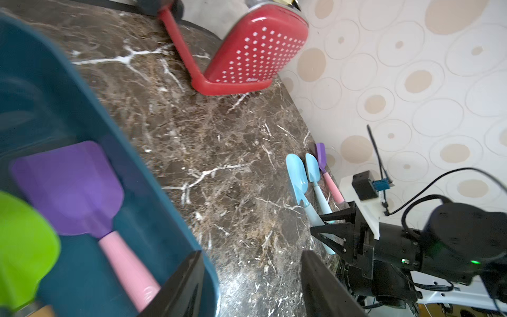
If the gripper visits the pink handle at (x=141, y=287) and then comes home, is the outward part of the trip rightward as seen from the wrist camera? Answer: no
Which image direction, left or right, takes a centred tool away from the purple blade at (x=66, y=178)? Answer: right
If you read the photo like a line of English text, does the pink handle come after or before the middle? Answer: before
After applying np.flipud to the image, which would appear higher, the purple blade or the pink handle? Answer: the pink handle
